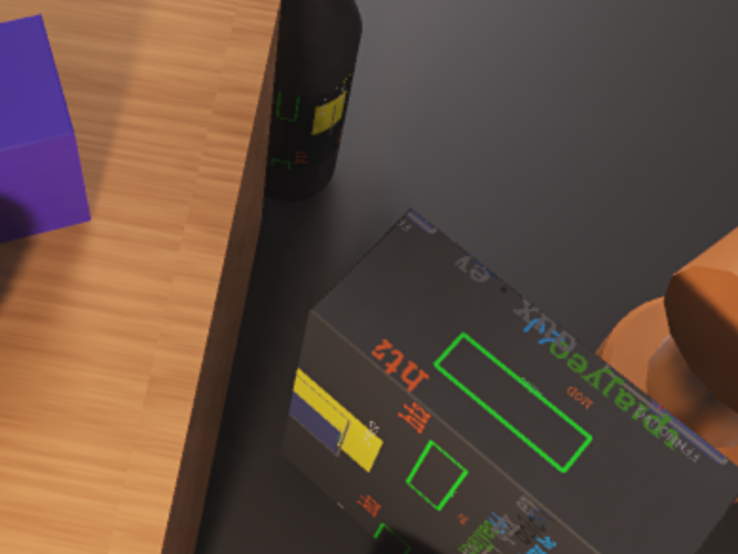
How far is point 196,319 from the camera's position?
1.408 ft

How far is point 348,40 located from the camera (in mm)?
582

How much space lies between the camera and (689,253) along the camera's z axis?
72.5cm

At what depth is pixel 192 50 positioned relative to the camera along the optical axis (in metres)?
0.481

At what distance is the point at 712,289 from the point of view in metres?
0.512

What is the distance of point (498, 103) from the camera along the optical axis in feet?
2.477

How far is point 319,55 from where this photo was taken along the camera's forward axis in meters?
0.576
